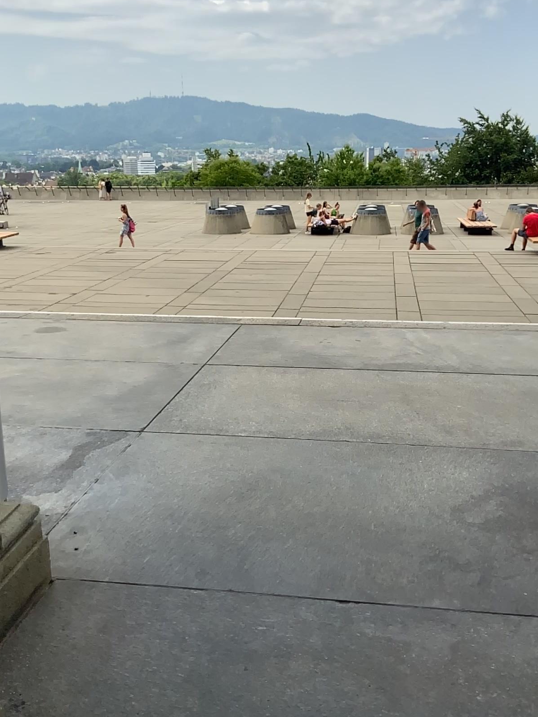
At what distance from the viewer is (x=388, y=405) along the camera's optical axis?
13.9ft

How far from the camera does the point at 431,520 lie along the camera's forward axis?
287 centimetres

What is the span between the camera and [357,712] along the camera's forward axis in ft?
6.21

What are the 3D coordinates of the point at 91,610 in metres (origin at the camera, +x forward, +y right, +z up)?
(2.33, -0.56, -0.80)

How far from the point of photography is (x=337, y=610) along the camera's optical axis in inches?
90.9

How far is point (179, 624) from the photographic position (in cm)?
226

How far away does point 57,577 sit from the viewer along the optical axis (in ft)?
8.23

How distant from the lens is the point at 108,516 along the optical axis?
2.92 m

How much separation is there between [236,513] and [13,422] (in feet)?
5.42

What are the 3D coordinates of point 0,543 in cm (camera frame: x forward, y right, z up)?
(188, -69, -48)

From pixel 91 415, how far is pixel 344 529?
1.86 meters

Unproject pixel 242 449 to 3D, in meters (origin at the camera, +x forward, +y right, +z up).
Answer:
(3.63, -0.13, -0.46)

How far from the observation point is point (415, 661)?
81.9 inches

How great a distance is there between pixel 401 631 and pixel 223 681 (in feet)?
1.86

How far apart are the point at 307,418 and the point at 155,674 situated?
2145 mm

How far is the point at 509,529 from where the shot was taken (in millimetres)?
2782
